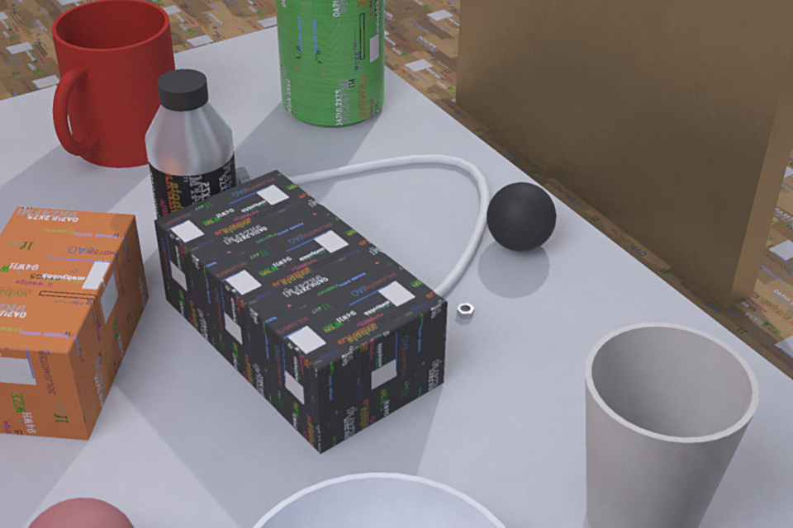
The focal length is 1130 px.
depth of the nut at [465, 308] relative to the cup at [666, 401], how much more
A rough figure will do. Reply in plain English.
The gap is 139 mm.

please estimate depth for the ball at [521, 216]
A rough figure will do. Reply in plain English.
Depth: 739 mm.

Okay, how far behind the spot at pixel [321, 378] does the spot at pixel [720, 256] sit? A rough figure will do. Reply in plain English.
The gap is 1155 mm.

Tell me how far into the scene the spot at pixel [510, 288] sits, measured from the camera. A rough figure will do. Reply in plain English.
Looks like 740 mm.

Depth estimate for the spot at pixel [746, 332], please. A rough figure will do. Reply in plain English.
1737 mm, roughly.

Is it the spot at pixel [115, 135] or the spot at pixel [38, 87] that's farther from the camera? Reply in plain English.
The spot at pixel [38, 87], by depth.

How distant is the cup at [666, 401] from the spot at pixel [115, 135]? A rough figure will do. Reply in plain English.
About 455 mm, straight-line.

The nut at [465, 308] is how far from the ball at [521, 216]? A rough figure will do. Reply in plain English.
My estimate is 73 mm.

